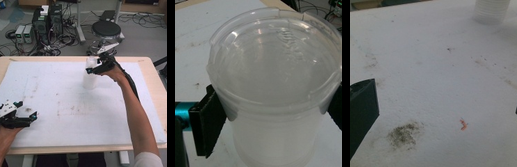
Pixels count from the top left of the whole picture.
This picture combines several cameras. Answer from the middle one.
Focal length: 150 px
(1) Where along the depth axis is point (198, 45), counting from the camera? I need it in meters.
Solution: 0.340 meters.
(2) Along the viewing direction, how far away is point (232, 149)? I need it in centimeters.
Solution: 20.4 centimeters.
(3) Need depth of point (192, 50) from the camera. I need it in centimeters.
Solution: 33.3 centimeters.
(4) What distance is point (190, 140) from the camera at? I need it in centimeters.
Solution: 21.5 centimeters.
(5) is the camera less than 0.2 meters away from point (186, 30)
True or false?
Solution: False.
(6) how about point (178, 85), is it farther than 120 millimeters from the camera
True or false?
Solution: True.
